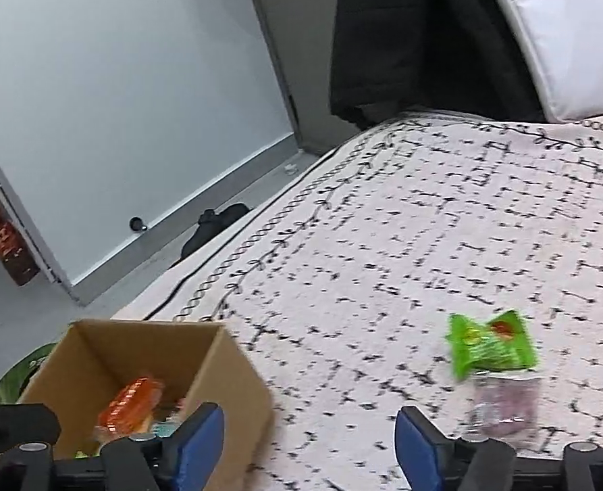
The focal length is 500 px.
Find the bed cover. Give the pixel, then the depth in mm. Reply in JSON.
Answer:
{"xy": [598, 226], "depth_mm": 393}

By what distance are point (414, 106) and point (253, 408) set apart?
456mm

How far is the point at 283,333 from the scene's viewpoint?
0.414 metres

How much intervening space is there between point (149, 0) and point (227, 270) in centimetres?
111.5

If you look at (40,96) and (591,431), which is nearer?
(591,431)

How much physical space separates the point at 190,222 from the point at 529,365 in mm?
1331

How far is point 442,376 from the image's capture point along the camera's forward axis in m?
0.336

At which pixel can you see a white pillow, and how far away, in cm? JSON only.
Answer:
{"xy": [598, 24], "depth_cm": 49.5}

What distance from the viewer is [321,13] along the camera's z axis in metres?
1.336

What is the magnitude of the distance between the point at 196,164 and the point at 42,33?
2.071 feet

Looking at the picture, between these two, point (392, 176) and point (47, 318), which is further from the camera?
point (47, 318)

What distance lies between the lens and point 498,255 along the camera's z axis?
1.331 ft

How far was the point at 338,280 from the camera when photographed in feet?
1.463

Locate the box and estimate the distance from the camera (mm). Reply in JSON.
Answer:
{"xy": [227, 382], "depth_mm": 293}

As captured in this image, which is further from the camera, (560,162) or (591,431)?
(560,162)

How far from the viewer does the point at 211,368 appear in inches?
11.15

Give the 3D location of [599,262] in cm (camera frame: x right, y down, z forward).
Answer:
(24.6, 0.9, 36.5)

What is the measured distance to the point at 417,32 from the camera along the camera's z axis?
563 millimetres

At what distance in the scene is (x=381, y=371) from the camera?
353mm

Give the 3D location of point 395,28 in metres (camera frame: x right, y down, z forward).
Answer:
(0.114, -0.270, 0.574)

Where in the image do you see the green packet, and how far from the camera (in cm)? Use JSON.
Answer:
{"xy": [491, 345], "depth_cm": 31.4}
